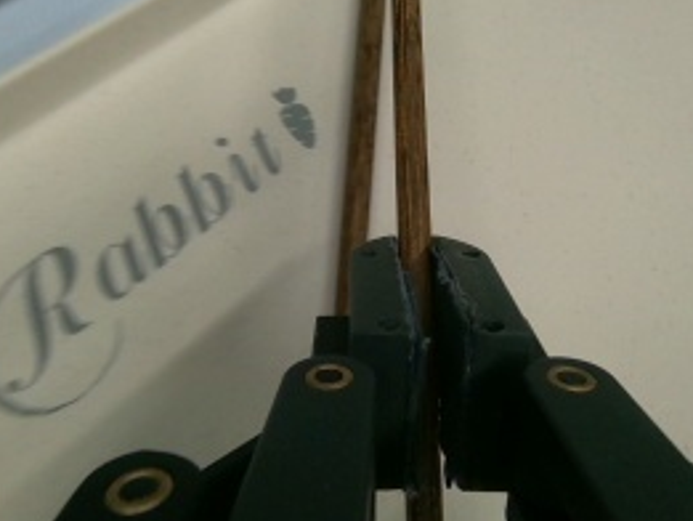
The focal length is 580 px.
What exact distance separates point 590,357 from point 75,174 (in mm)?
136

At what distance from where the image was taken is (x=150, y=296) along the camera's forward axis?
0.133 meters

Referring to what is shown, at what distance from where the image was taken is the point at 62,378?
0.124 m

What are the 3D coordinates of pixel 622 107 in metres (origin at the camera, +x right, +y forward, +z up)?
(0.087, 0.178, 0.048)

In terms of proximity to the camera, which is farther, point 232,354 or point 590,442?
point 232,354

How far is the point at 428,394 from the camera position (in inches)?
3.56

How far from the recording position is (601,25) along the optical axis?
0.191m

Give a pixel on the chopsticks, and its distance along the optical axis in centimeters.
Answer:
(412, 102), 12.7 centimeters

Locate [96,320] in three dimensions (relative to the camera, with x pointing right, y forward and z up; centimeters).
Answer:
(-5.6, 13.0, -1.3)

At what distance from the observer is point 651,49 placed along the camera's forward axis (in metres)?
0.190

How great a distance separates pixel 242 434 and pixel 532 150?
4.38 inches

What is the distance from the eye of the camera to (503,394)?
7.8cm

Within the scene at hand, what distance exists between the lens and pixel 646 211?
164mm

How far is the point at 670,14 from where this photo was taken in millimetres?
199

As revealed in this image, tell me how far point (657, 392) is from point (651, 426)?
0.304 ft

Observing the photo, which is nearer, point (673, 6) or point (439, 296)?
point (439, 296)

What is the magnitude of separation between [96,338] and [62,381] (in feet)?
0.036

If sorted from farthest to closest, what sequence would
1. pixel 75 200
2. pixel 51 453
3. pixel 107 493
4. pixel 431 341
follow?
1. pixel 75 200
2. pixel 51 453
3. pixel 431 341
4. pixel 107 493
